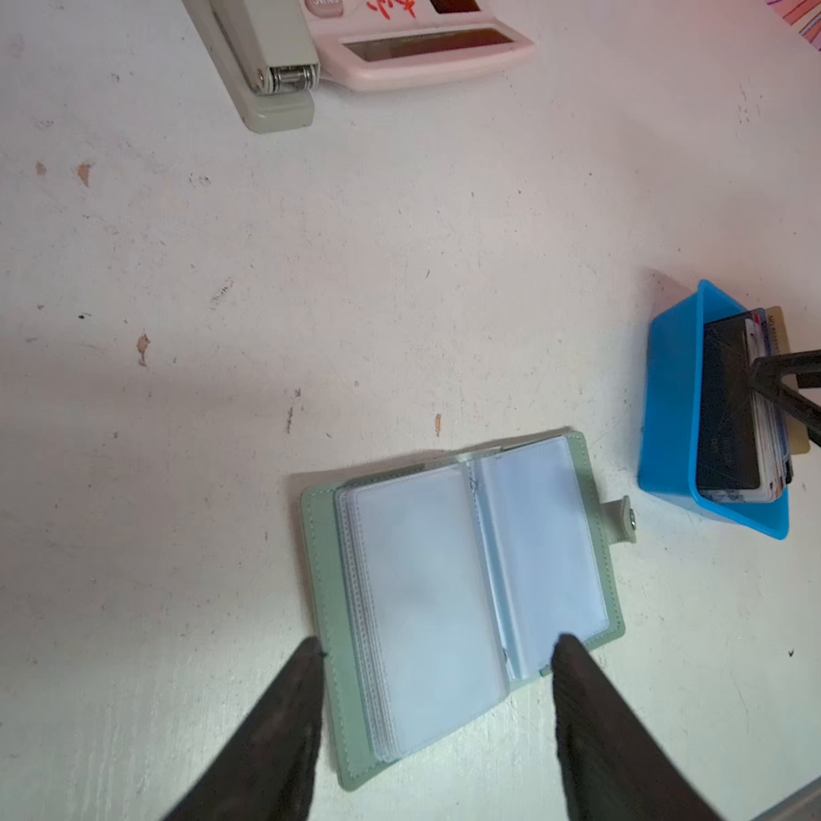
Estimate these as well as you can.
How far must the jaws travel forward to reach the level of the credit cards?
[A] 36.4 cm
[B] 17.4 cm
B
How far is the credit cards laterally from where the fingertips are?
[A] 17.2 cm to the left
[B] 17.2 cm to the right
B
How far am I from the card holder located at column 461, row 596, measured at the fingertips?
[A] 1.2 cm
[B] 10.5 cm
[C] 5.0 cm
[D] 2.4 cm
B
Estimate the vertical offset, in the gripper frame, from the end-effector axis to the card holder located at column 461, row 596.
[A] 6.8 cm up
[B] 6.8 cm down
B
